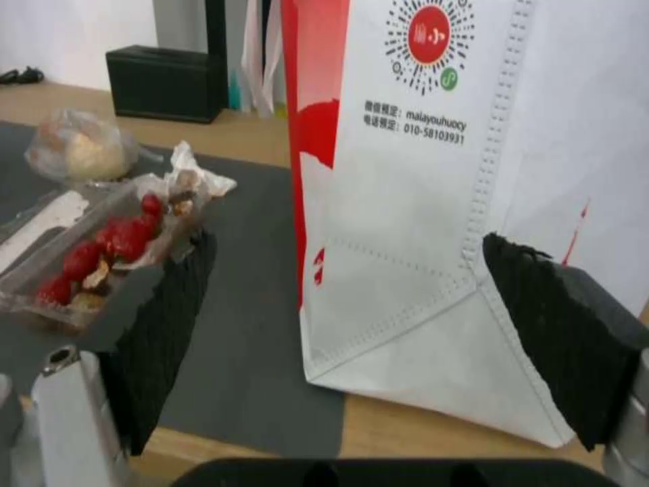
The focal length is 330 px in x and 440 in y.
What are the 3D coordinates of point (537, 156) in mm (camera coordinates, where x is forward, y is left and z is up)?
(176, -115, 35)

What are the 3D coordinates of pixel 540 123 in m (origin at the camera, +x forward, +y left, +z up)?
(0.172, -0.114, 0.048)

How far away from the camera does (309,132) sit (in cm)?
21.8

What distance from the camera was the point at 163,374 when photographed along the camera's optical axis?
8.7 centimetres

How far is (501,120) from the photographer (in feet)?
0.58

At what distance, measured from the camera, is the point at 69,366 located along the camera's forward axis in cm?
6.4

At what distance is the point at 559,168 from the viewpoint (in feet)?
0.57

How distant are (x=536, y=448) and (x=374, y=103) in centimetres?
22.7

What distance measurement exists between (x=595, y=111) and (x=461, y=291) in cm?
9.8

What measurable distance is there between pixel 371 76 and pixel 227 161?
0.42m

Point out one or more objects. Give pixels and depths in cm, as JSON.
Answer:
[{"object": "takeout bag", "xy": [420, 203], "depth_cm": 19.6}]

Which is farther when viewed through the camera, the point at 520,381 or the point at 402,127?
the point at 520,381

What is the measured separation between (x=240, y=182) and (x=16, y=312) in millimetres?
287

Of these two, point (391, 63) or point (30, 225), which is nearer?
point (391, 63)

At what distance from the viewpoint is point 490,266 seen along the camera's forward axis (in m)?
0.12

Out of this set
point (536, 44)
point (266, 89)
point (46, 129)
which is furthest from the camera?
point (46, 129)

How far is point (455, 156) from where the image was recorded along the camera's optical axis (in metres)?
0.18

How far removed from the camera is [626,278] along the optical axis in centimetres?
19.0
